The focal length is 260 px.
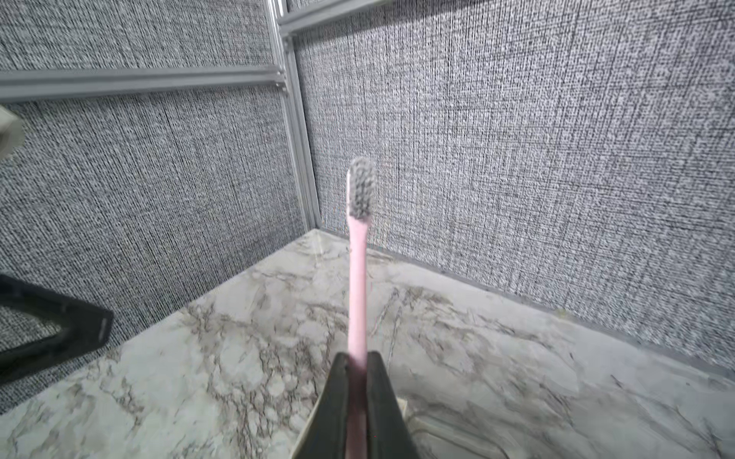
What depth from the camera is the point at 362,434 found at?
0.08m

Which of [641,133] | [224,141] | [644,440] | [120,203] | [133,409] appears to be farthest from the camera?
[224,141]

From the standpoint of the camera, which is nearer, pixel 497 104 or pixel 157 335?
pixel 497 104

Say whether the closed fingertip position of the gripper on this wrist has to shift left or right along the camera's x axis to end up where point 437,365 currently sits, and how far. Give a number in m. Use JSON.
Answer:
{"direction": "right", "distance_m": 0.115}

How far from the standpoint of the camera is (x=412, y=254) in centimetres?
60.1

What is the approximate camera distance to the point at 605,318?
386 mm

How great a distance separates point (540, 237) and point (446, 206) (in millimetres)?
161

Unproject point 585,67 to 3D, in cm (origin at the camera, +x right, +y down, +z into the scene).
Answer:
(28.8, -18.3, 32.3)

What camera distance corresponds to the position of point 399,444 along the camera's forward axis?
0.191 ft

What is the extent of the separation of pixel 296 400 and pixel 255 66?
23.79 inches

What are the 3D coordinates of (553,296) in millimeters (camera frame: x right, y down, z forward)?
(326, 113, 427)

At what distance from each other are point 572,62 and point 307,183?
57.9 cm

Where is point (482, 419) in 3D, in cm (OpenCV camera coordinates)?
(14.9, 21.8, 30.6)

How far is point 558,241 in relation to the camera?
0.40m

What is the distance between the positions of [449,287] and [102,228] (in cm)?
63.7

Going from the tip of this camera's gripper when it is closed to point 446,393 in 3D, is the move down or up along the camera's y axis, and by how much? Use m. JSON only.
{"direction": "down", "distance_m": 0.157}

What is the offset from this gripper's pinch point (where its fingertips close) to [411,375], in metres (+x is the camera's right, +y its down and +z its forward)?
(0.075, 0.149, 0.266)

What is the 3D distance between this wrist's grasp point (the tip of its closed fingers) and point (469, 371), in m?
0.34

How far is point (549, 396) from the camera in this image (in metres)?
0.32

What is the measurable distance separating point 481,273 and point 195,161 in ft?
2.02

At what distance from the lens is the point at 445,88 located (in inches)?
17.34

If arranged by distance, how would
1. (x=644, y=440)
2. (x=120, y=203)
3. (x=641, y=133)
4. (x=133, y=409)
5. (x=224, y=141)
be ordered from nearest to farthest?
1. (x=644, y=440)
2. (x=641, y=133)
3. (x=133, y=409)
4. (x=120, y=203)
5. (x=224, y=141)

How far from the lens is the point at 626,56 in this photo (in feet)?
0.98

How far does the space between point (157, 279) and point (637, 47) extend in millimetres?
807

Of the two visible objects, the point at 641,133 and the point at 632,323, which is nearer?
the point at 641,133

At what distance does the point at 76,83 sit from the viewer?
0.38m

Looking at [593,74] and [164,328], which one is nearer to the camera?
[593,74]
